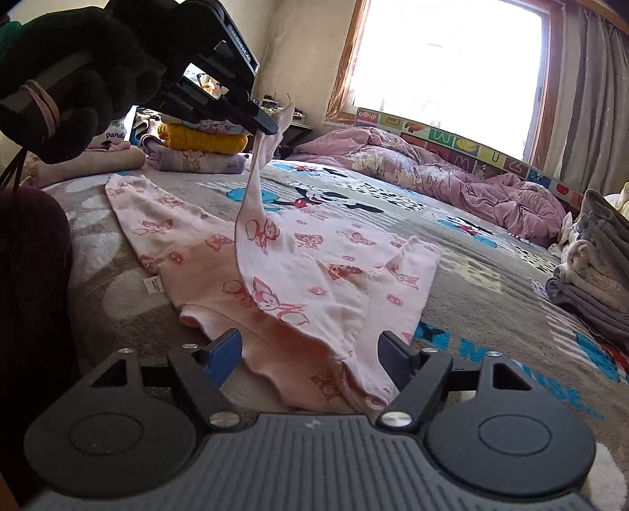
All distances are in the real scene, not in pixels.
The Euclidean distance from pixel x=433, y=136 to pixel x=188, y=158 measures 1.6 metres.
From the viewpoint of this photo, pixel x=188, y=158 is 0.6 metres away.
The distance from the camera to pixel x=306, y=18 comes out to 1.8 metres.
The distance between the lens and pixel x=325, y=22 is 1.8 metres.
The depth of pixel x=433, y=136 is 1.6 metres.
